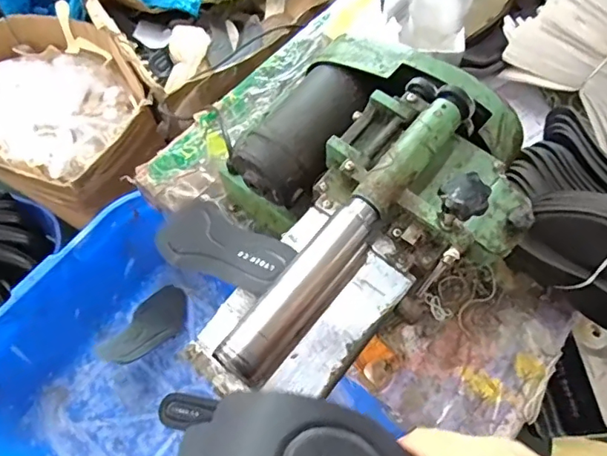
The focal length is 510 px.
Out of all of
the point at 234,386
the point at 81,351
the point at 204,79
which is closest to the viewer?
the point at 234,386

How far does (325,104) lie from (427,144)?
0.138 m

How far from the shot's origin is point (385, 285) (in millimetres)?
469

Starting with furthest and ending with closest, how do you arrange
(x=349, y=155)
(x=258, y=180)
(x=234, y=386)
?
(x=258, y=180), (x=349, y=155), (x=234, y=386)

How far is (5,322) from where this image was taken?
77.4cm

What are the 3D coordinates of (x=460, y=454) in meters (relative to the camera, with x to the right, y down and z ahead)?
(0.091, 0.131, 0.299)

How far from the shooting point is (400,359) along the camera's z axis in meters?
0.645

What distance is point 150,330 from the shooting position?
868mm

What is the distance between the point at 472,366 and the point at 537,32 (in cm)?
48.3

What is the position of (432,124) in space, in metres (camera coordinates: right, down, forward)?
(0.120, -0.096, 0.477)

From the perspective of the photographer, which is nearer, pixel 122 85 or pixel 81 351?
pixel 81 351

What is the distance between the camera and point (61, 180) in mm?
1108

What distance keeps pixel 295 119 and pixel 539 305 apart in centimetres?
40.9

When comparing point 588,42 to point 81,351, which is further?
point 81,351

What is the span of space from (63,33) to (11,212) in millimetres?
448

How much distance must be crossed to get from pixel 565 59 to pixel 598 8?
7.2 cm

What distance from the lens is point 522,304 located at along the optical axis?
67.7 centimetres

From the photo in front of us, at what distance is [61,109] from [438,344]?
969 mm

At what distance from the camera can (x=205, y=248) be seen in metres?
0.530

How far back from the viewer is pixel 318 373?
1.444ft

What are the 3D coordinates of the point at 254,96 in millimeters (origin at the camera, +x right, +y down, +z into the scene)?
(-77, -208, 814)

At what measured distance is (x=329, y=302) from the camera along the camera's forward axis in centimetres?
46.7
